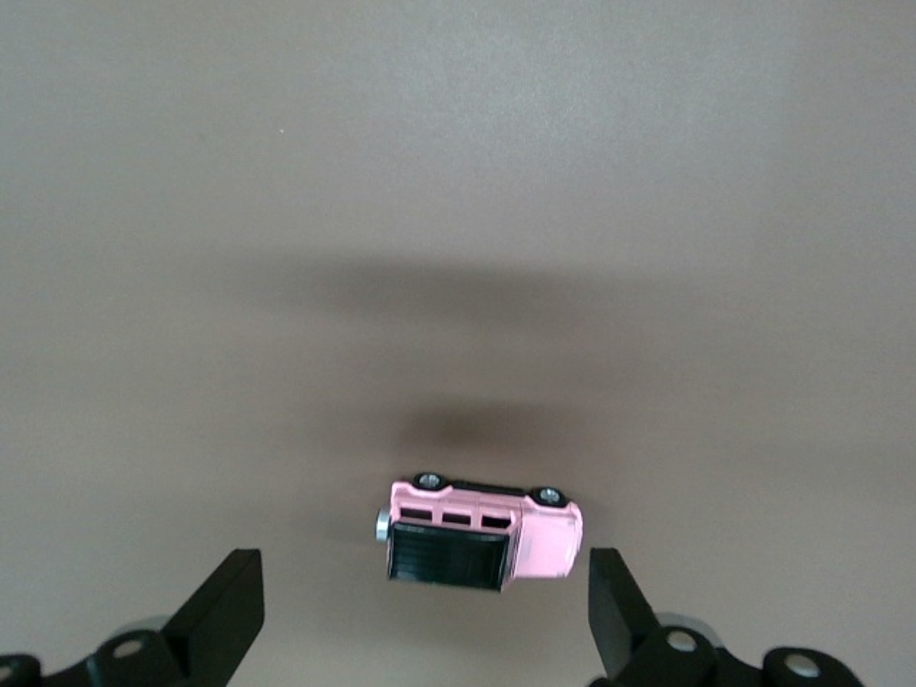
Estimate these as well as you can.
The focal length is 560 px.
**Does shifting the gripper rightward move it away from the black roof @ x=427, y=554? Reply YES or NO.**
YES

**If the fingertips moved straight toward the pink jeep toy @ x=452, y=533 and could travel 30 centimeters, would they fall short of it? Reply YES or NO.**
NO

